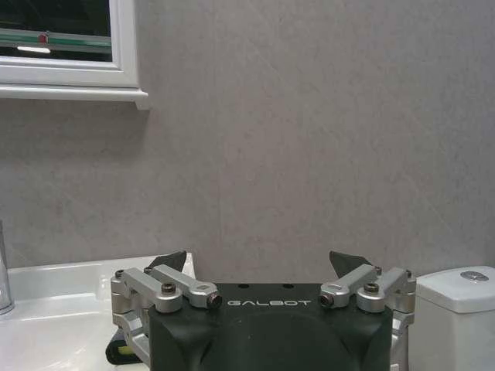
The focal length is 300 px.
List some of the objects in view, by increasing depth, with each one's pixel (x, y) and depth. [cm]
white ceramic sink: [60, 319], 60.2 cm
white toilet tank: [453, 329], 81.0 cm

